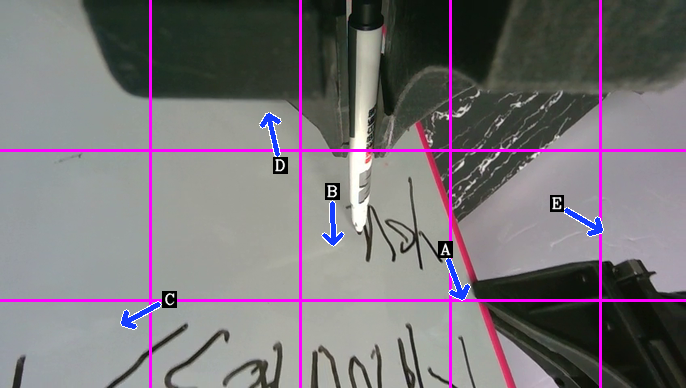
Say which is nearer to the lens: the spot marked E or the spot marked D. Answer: the spot marked D
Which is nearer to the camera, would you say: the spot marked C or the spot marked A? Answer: the spot marked C
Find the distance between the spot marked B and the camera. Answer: 8.0 in
